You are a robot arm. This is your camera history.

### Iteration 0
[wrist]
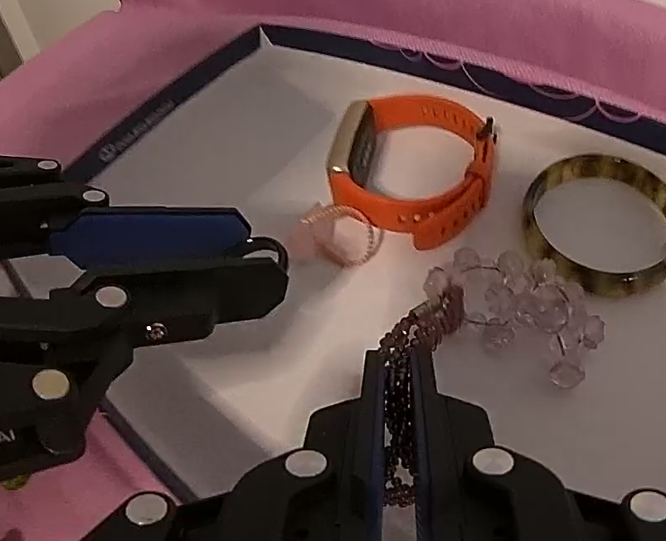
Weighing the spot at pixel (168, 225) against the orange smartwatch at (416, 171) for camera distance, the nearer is the spot at pixel (168, 225).

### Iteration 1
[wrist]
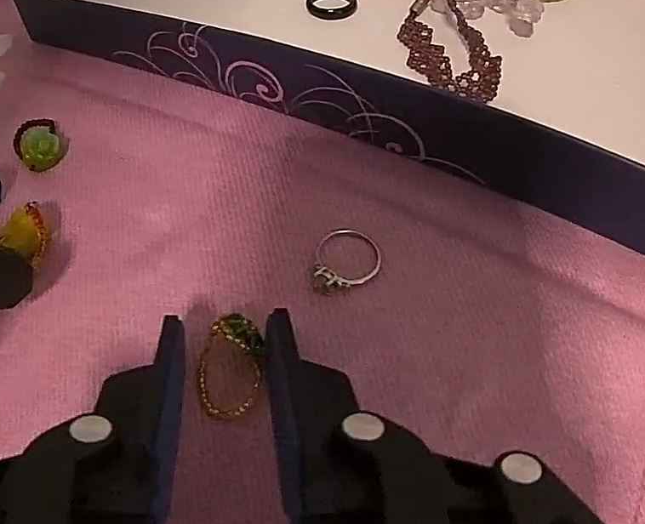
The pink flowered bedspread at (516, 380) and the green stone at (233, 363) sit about 7.1 centimeters from each other.

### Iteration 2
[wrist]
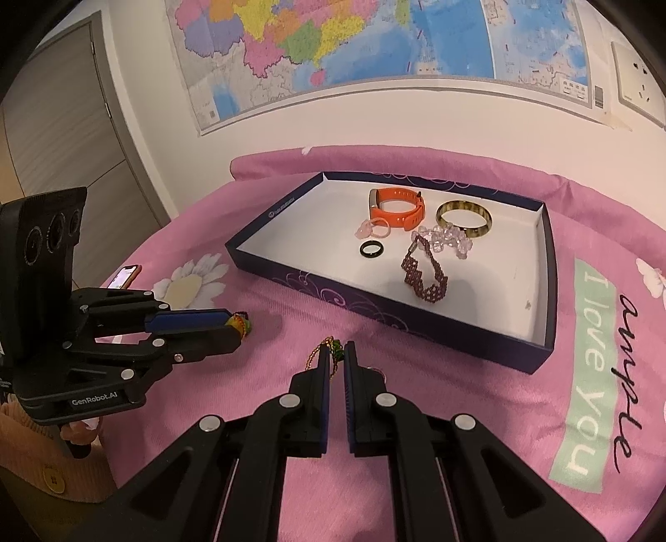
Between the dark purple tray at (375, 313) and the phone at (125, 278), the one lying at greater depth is the phone.
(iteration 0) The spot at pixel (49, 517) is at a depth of 14.6 centimeters.
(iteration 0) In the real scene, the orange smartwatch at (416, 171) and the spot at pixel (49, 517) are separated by 19.4 centimeters, point to point.
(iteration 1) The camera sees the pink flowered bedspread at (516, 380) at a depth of 12.3 centimeters.
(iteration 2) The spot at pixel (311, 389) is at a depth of 8.6 centimeters.
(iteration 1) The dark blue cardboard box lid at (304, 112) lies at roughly 16.8 centimeters from the camera.
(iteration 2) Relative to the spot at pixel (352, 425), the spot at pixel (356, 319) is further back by 11.5 centimeters.
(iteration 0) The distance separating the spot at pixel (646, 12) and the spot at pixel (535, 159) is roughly 10.4 centimeters.
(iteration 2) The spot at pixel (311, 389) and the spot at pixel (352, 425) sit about 2.1 centimeters from each other.
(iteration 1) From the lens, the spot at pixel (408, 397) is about 12.2 centimeters away.
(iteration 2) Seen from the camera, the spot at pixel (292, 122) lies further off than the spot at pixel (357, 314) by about 22.8 centimeters.
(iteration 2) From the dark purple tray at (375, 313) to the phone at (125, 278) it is 41.4 centimeters.
